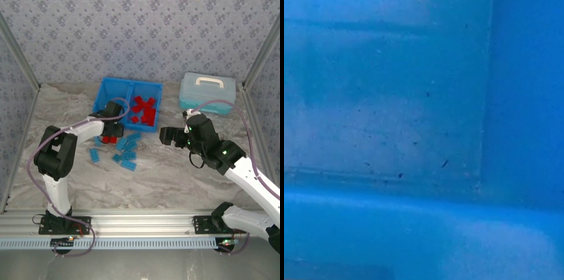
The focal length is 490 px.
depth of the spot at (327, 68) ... 114 millimetres
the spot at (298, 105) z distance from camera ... 112 millimetres
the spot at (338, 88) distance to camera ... 114 millimetres
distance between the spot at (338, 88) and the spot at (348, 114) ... 6 millimetres
